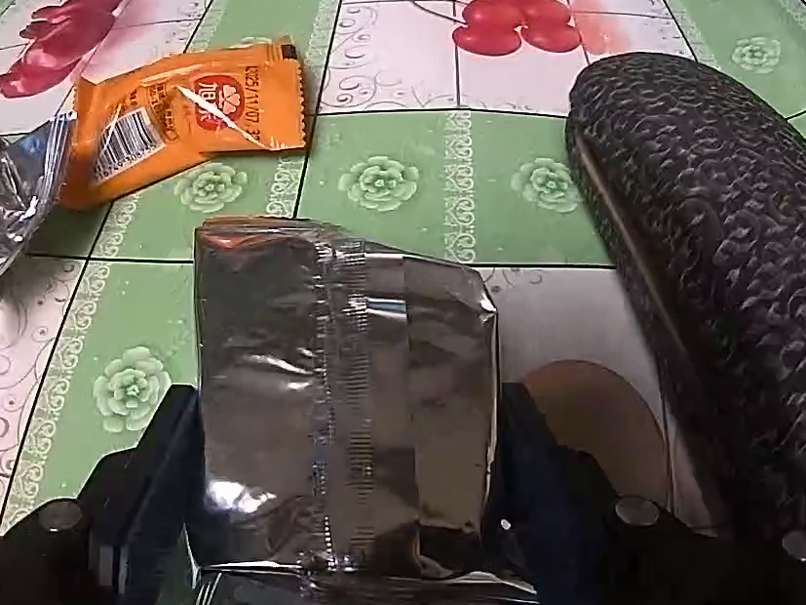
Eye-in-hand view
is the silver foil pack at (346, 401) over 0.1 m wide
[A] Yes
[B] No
B
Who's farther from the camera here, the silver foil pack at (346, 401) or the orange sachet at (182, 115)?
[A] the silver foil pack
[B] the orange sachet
B
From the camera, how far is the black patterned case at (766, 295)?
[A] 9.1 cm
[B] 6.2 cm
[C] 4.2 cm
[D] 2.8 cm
A
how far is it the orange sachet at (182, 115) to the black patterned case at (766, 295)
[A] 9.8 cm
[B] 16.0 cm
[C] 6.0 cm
B
